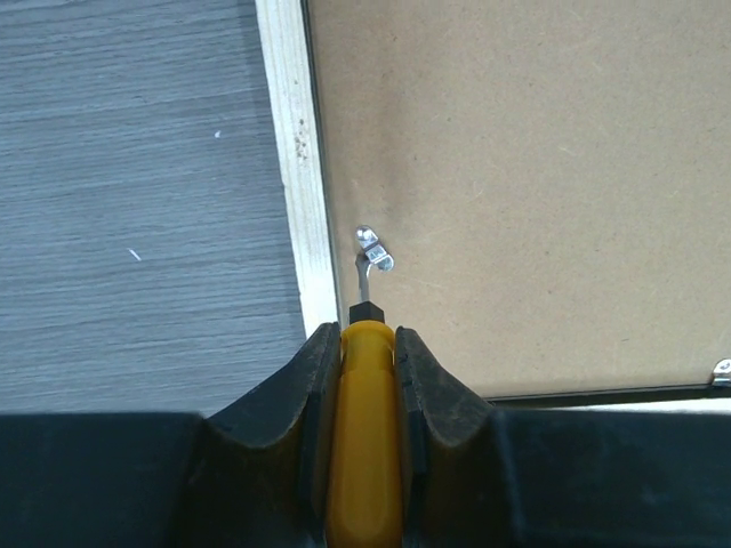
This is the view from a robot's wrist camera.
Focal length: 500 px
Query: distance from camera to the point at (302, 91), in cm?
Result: 17.1 cm
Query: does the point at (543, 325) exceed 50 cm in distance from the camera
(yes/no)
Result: No
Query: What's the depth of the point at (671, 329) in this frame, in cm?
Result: 23.1 cm
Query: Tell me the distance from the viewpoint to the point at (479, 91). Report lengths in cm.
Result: 17.9 cm
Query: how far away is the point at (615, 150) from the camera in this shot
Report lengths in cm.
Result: 18.9 cm
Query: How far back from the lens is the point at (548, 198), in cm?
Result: 19.9 cm
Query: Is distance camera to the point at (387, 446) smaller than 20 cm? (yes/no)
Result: Yes
